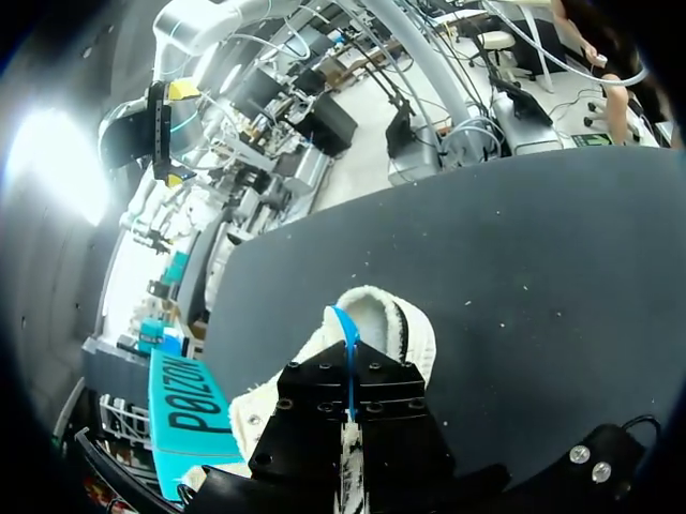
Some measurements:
1. Is the thin blue strip at pixel column 348, row 354 nearer than 5 cm to the camera or not?
A: No B: Yes
A: No
2. Which of pixel column 342, row 132 and pixel column 333, row 79 is at the front, depth-wise?
A: pixel column 333, row 79 B: pixel column 342, row 132
B: pixel column 342, row 132
3. Find the distance between pixel column 241, row 224 and the camera.
A: 65 cm B: 138 cm C: 294 cm
C: 294 cm
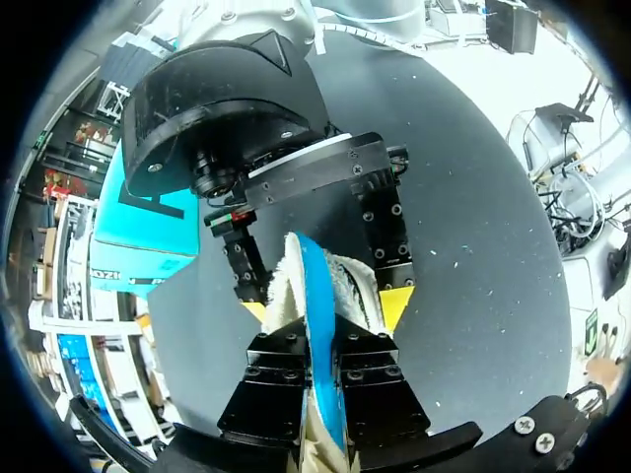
4. Is the insole at pixel column 314, row 271 nearer than 20 cm to the camera or not?
A: No B: Yes
B: Yes
5. Which of pixel column 375, row 121 and pixel column 333, row 171 is at the front, depth-wise?
A: pixel column 375, row 121 B: pixel column 333, row 171
B: pixel column 333, row 171
6. Find the distance between pixel column 166, row 223 and the camera.
A: 21 cm B: 11 cm
A: 21 cm
